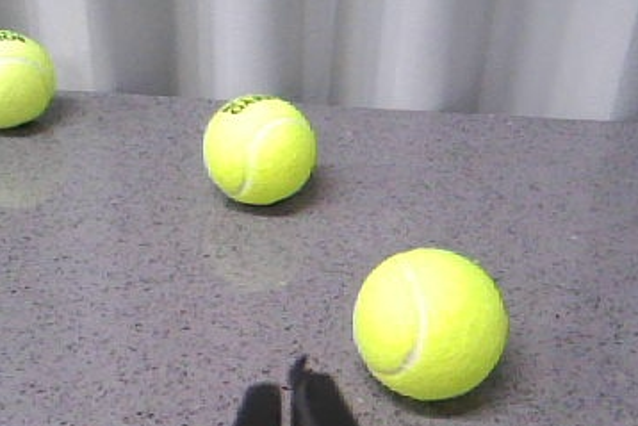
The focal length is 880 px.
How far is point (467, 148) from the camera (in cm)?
61.8
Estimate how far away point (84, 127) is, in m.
0.625
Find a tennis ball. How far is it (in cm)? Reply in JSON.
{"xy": [430, 312], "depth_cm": 36.7}
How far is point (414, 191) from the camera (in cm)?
56.3
